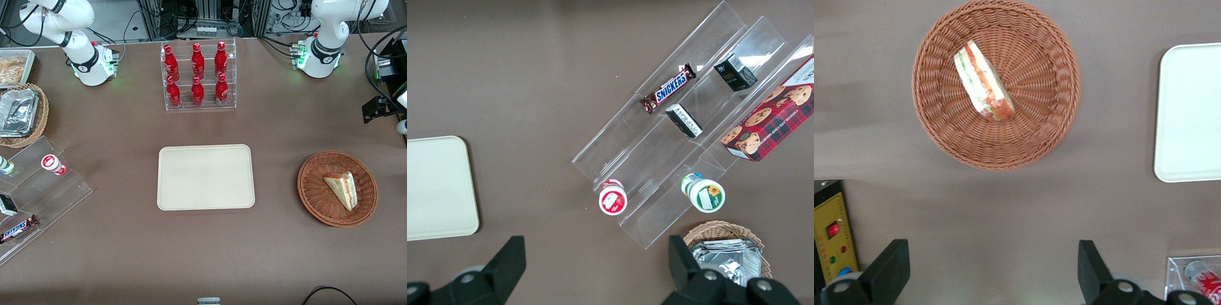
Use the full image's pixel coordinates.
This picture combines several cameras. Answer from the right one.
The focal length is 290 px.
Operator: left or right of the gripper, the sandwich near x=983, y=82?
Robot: left
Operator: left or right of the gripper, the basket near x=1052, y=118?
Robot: right
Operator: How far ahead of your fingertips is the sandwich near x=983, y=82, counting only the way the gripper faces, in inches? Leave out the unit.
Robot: 12.1
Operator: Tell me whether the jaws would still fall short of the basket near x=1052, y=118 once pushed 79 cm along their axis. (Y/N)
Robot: N
